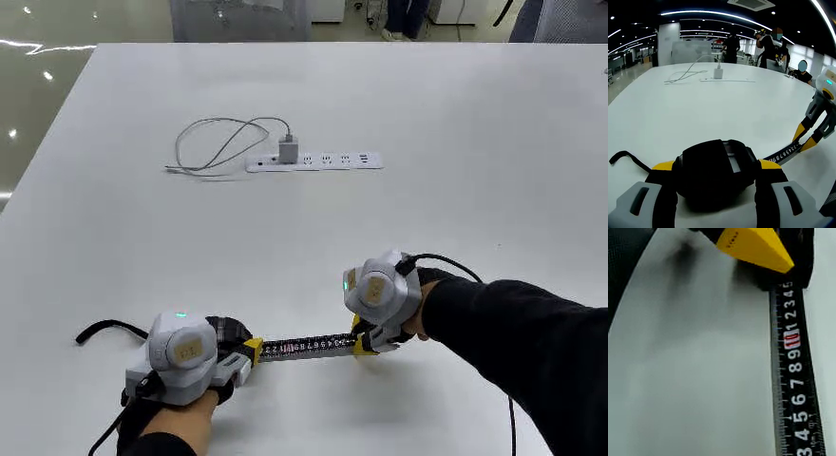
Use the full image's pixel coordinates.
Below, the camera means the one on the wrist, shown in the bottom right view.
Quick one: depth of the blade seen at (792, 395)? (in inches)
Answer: 5in.
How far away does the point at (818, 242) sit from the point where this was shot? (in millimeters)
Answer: 204mm.
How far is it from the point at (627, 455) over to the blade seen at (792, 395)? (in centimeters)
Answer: 13cm.
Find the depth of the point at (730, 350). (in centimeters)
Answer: 17cm.
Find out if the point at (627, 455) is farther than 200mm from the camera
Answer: Nope.
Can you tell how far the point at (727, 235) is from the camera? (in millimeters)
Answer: 148mm.
